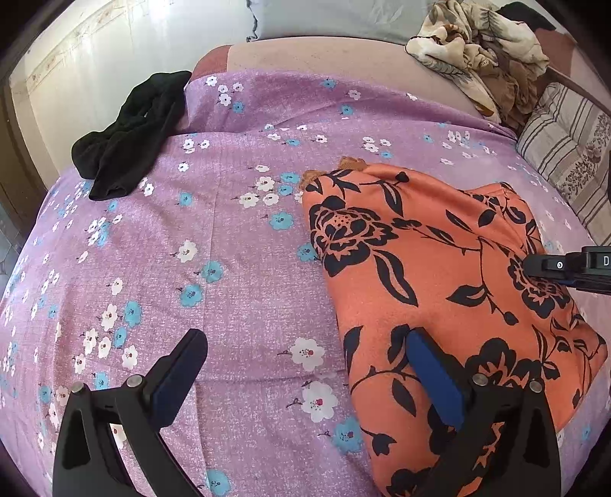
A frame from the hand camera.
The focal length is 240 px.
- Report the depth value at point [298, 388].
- about 13.4 centimetres
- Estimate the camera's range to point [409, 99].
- about 34.3 centimetres
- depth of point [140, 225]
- about 23.8 centimetres
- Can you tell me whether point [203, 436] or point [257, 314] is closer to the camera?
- point [203, 436]
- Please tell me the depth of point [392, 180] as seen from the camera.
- about 17.6 centimetres
